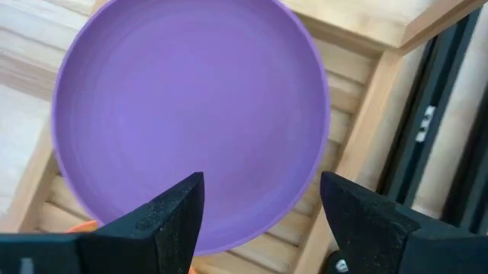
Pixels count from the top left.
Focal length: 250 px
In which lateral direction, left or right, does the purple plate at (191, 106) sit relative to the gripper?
Left, no doubt.
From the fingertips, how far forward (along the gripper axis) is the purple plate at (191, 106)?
The purple plate at (191, 106) is 10.0 cm ahead.
